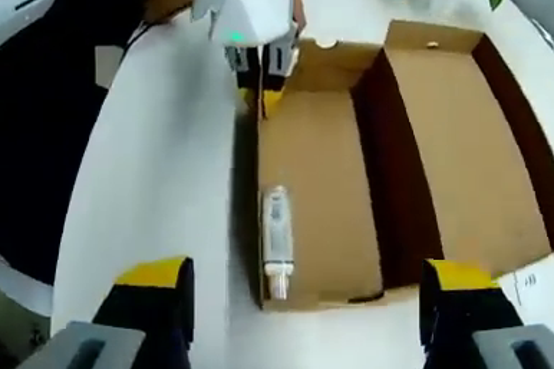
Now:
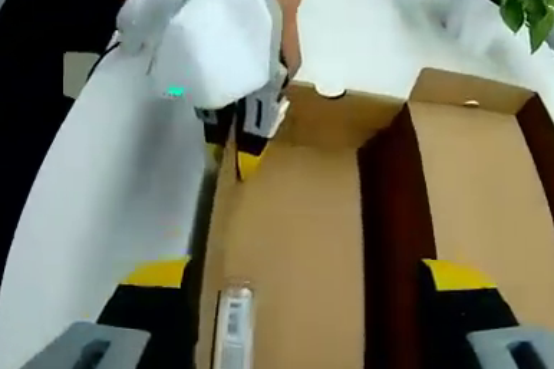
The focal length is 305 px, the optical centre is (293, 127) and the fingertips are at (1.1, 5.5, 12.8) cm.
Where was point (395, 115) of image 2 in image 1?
[375, 57]
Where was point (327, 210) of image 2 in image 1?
[333, 135]
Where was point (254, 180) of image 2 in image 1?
[275, 117]
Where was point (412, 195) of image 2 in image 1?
[396, 117]
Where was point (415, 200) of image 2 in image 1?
[399, 120]
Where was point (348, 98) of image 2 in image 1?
[339, 47]
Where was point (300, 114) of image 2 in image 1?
[305, 64]
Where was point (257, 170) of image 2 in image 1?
[278, 106]
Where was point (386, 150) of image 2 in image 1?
[372, 84]
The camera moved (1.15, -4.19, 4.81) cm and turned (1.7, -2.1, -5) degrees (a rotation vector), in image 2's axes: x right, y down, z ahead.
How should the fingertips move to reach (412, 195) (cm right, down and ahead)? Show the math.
Same point in image 1: (396, 117)
Lens distortion: too large to triangulate
Depth by eye ≈ 26.7 cm
Right of the camera ≈ 11.3 cm
Down from the camera ≈ 6.5 cm
Offset = (right, down, depth) - fingertips = (11.3, 6.5, 26.7) - (1.1, 5.5, 12.8) = (10.2, 1.0, 13.9) cm
Between the fingers? no
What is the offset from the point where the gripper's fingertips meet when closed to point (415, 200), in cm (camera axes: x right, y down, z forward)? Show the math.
Same point in image 1: (399, 120)
Lens distortion: too large to triangulate
Depth by eye ≈ 26.1 cm
Right of the camera ≈ 11.3 cm
Down from the camera ≈ 6.8 cm
Offset = (right, down, depth) - fingertips = (11.3, 6.8, 26.1) - (1.1, 5.5, 12.8) = (10.2, 1.3, 13.3) cm
Between the fingers? no
